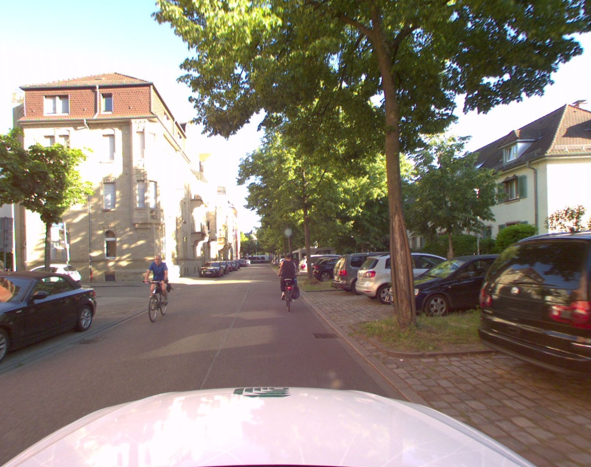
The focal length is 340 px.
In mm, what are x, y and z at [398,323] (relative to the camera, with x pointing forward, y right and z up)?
(6433, 1842, -1654)

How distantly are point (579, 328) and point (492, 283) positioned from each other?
1.09 metres

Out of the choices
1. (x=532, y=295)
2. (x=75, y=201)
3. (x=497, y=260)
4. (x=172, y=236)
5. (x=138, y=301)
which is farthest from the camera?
(x=172, y=236)

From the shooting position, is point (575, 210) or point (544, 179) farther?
point (544, 179)

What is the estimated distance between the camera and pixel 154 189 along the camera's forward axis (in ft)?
80.1

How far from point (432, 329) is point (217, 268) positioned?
26132 mm

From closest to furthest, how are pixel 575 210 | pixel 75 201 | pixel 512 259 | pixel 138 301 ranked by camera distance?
pixel 512 259
pixel 138 301
pixel 75 201
pixel 575 210

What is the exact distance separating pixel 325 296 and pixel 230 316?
17.2ft

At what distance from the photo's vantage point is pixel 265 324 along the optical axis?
7766mm

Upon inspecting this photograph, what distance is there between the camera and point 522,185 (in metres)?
22.8

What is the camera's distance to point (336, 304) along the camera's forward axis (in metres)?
11.1

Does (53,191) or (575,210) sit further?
(575,210)

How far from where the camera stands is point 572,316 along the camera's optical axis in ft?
11.5

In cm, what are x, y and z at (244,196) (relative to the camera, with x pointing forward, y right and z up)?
(3213, -504, 339)

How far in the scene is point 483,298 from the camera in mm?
4754

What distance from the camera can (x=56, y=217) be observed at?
42.6 ft

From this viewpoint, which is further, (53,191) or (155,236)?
(155,236)

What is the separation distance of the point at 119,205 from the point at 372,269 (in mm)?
20173

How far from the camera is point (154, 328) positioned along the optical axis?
7478mm

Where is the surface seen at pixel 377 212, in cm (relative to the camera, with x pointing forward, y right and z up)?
(2733, 607, 151)

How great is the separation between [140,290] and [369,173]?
49.6 ft

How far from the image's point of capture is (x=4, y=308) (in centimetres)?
498

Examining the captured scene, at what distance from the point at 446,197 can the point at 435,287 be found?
9.09m
